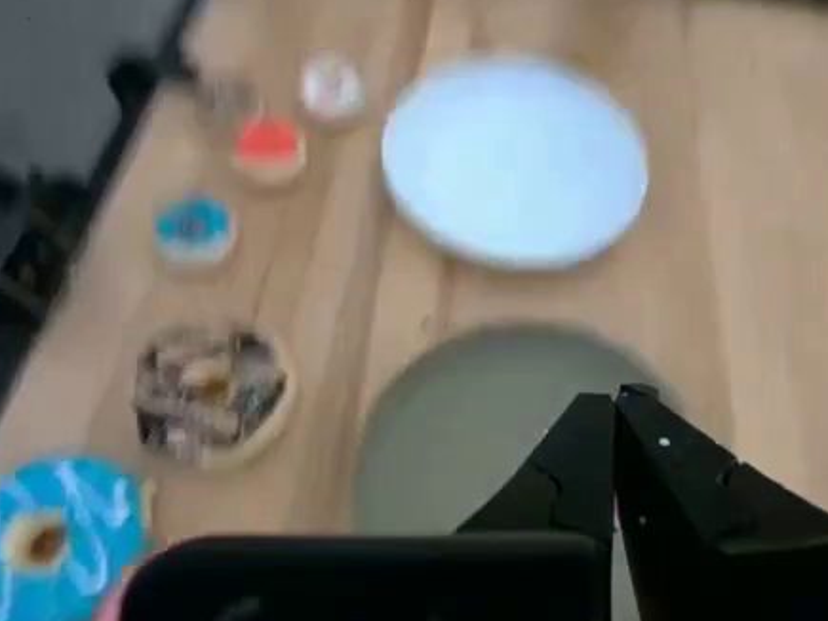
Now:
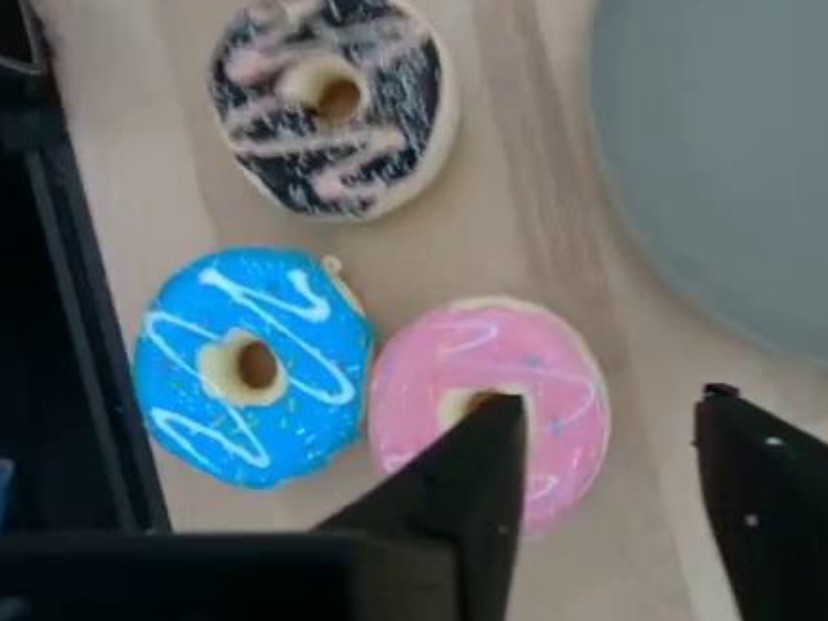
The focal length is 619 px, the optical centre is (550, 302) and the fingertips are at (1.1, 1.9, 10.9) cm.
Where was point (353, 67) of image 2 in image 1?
[231, 378]
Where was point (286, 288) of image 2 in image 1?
[108, 492]
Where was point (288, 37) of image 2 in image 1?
[204, 351]
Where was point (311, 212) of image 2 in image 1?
[156, 451]
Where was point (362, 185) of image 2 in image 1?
[197, 444]
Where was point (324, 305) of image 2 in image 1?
[127, 511]
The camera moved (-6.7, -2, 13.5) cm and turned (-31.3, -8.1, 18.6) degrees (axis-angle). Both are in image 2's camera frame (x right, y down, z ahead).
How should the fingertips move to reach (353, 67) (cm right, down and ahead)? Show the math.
Same point in image 1: (231, 378)
Lens distortion: too large to triangulate
Estimated depth: about 19.9 cm
Right of the camera = (x - centre x) * depth / focal length = (353 - 550) * 19.9 / 619 = -6.3 cm
Down from the camera = (y - centre y) * depth / focal length = (67 - 302) * 19.9 / 619 = -7.6 cm
From the fingertips = (right, down, depth) - fingertips = (-6.3, -7.6, 19.9) - (1.1, 1.9, 10.9) = (-7.4, -9.5, 9.0) cm
Would the fingertips close on that exact spot? no
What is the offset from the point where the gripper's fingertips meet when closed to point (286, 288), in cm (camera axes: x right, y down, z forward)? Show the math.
Same point in image 1: (108, 492)
Lens distortion: small, but the point shifts too little to triangulate reliably
Estimated depth: about 19.5 cm
Right of the camera = (x - centre x) * depth / focal length = (286 - 550) * 19.5 / 619 = -8.3 cm
Down from the camera = (y - centre y) * depth / focal length = (288 - 302) * 19.5 / 619 = -0.4 cm
From the fingertips = (right, down, depth) - fingertips = (-8.3, -0.4, 19.5) - (1.1, 1.9, 10.9) = (-9.4, -2.3, 8.6) cm
Would the fingertips close on that exact spot? no
